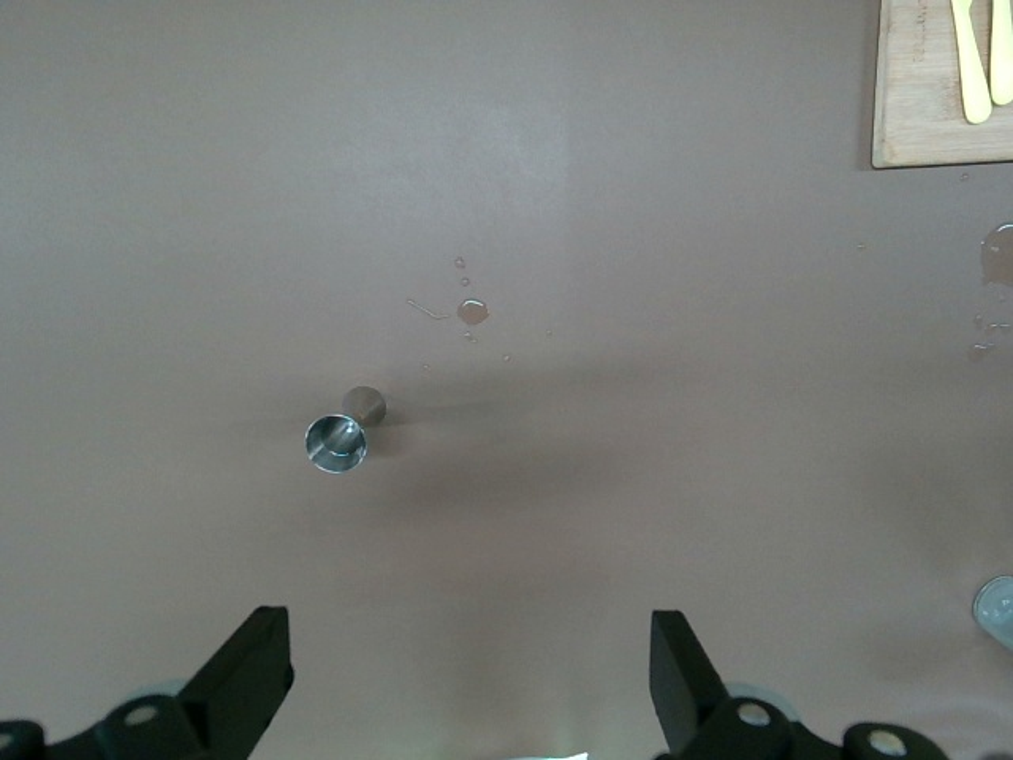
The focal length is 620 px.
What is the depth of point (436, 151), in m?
0.536
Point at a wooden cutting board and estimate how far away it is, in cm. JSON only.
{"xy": [920, 130], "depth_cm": 53.7}
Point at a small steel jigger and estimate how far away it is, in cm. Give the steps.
Position in the image: (336, 439)
Edges: (332, 414), (367, 449)
Size in the image = √((367 − 332)² + (449 − 414)²) = 49 px
Physical size ≈ 4.0 cm
Distance = focal length × physical size ÷ size in the image = 620 × 4.0 ÷ 49 = 50.6 cm
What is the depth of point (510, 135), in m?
0.536
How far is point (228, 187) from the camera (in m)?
0.534
